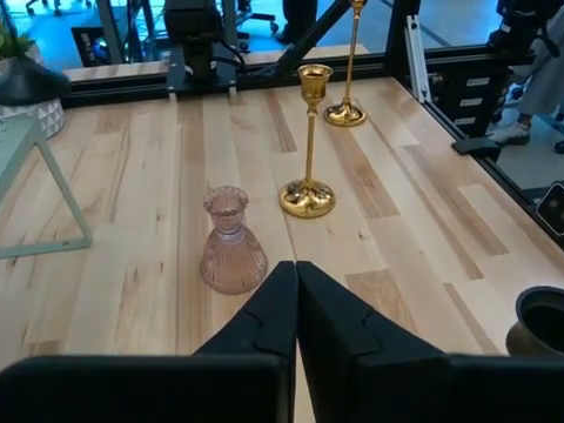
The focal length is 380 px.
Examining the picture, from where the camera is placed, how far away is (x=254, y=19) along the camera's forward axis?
3558mm

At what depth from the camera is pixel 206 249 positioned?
376 millimetres

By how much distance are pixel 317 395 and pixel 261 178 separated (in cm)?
43.7

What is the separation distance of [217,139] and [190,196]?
139 mm

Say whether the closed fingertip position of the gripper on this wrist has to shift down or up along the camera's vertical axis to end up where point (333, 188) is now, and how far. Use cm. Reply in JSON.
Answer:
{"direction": "up", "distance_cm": 4.9}

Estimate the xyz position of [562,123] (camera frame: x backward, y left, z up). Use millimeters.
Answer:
(-2248, -1599, 500)

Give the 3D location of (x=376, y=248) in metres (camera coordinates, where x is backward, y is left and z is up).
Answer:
(-0.411, -0.100, -0.040)

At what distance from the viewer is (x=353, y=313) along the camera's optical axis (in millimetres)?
74

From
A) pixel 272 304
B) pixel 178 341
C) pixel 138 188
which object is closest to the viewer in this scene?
pixel 272 304

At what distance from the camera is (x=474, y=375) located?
0.036m

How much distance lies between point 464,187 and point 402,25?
0.352 metres

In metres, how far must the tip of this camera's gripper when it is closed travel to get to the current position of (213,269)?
0.272

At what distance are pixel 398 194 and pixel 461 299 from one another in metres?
0.157

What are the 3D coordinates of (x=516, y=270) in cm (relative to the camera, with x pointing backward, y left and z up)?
(-38.8, -23.2, -5.9)

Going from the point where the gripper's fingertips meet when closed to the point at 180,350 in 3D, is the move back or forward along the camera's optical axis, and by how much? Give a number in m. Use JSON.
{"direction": "forward", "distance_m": 0.213}

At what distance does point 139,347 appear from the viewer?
0.325 meters

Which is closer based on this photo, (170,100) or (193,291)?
(193,291)

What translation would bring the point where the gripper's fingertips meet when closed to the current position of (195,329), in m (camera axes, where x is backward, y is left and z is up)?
(-0.229, 0.083, -0.087)

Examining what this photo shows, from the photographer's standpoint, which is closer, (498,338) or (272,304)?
(272,304)

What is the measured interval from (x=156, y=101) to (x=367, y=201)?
17.15 inches

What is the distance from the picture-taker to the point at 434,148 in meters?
0.554

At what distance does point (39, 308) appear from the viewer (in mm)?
354

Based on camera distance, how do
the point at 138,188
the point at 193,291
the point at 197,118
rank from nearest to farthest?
the point at 193,291 → the point at 138,188 → the point at 197,118

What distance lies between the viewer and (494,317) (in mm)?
348

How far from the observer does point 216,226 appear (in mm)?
341

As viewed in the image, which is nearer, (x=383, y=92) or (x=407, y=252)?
(x=407, y=252)

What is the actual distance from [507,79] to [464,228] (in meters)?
0.506
